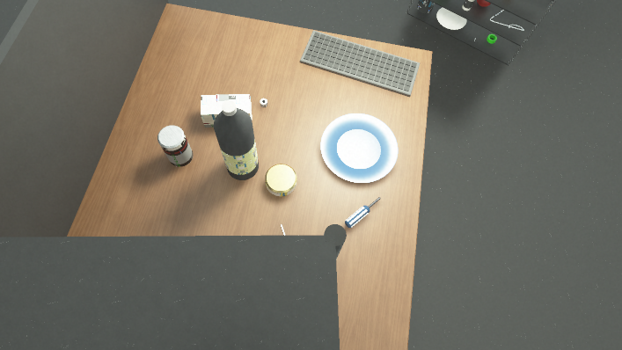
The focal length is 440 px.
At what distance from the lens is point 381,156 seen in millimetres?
1239

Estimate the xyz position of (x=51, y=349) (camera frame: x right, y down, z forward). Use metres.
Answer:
(-0.215, 0.145, 0.370)

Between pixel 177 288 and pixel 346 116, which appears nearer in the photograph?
pixel 177 288

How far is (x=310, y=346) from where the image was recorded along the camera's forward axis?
1.245 feet

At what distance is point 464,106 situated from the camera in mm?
2138

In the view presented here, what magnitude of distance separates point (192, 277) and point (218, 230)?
0.756 meters

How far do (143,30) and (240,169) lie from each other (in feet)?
1.826

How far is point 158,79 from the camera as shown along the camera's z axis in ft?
4.301

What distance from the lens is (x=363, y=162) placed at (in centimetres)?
123.1

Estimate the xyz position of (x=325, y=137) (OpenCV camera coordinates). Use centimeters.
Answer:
(4.1, -10.7, 124.4)

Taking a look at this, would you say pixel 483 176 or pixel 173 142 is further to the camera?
pixel 483 176

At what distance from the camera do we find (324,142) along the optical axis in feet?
4.058

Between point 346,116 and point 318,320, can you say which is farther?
point 346,116

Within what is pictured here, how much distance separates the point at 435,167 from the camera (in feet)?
6.566

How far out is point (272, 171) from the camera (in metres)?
1.173

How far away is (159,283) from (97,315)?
56 mm

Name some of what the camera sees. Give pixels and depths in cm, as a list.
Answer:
- screwdriver (359,215): 114.9 cm
- plate (359,148): 124.7 cm
- can (175,145): 109.6 cm
- bottle (237,141): 98.5 cm

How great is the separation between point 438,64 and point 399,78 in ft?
3.322
